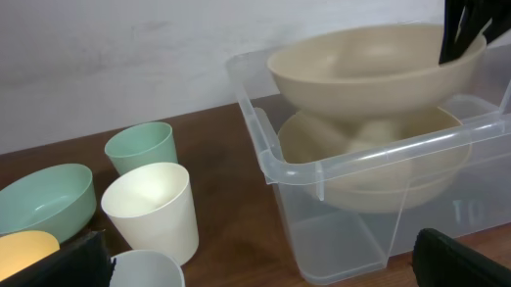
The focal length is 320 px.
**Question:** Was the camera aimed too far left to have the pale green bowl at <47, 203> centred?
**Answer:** No

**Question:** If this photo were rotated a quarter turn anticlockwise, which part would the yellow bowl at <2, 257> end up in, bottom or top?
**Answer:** Bottom

